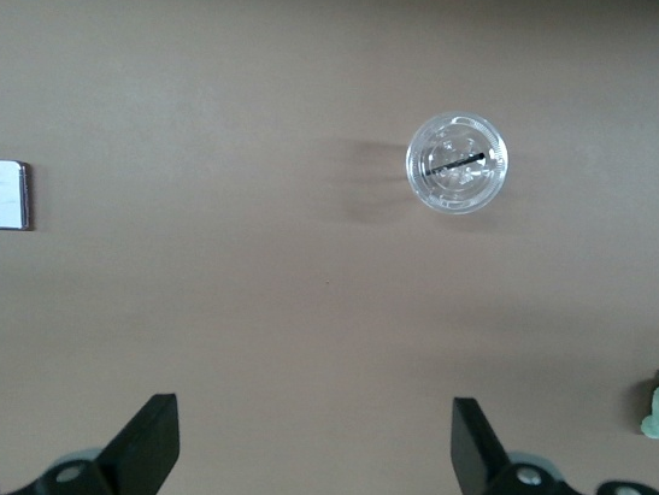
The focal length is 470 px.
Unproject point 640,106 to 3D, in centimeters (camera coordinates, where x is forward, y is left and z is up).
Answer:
(56.1, -39.1, 17.8)

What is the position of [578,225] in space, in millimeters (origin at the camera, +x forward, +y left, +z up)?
(582, -321, 28)

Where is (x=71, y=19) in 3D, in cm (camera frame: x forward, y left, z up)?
(58.4, 32.0, 28.3)

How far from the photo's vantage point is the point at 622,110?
22.14 inches

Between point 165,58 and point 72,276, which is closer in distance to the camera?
point 165,58

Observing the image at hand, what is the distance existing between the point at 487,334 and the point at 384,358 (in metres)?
0.138

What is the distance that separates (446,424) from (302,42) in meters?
0.530

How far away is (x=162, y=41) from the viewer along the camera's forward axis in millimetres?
582

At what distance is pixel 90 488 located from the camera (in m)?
0.105

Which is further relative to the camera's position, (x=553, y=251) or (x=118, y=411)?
(x=118, y=411)

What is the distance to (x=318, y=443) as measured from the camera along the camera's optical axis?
2.080 ft

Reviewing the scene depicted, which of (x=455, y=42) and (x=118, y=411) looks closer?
(x=455, y=42)

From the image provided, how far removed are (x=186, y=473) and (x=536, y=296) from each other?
52.9 cm

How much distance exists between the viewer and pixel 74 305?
0.627 m

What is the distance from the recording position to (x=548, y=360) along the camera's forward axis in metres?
0.605

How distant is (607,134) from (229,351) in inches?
22.10

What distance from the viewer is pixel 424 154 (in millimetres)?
449

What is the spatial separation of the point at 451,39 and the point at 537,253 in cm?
29.2

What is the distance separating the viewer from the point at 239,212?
60.2cm

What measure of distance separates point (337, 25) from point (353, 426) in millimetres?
519

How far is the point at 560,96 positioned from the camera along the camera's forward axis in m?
0.564
